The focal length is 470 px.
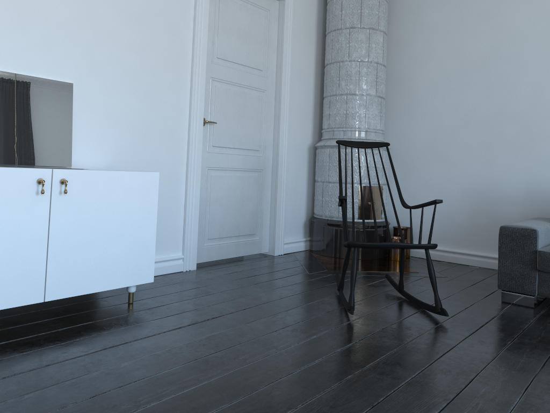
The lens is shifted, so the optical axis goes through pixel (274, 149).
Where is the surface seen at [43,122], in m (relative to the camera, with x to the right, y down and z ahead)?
(-1.32, -0.15, 2.69)

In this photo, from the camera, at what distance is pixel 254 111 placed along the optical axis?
4.17 m

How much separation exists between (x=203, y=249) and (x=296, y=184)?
1.23 meters

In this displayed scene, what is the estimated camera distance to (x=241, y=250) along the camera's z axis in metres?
4.05

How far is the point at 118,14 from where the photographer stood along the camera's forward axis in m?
3.08

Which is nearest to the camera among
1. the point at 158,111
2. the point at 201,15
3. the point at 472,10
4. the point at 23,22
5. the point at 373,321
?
the point at 373,321

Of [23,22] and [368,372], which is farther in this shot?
[23,22]

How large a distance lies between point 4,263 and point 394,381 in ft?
5.51

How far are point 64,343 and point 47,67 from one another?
5.08ft

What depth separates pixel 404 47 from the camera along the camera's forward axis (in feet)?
15.5

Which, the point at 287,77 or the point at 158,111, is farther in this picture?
the point at 287,77

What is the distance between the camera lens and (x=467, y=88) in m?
4.32

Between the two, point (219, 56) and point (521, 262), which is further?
point (219, 56)

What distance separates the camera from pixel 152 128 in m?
3.29

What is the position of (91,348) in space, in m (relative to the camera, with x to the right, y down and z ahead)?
(-0.76, 0.82, 1.96)

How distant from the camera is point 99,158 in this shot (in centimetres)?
298

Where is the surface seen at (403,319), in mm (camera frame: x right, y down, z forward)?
(688, 907, 2531)

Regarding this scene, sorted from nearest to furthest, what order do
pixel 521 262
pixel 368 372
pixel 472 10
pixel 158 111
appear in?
1. pixel 368 372
2. pixel 521 262
3. pixel 158 111
4. pixel 472 10

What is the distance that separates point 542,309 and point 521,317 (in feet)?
0.97

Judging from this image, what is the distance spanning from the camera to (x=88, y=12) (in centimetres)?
293

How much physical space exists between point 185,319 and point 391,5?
12.4ft

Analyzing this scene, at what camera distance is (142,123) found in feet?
10.6

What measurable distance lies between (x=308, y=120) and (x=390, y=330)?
265 centimetres
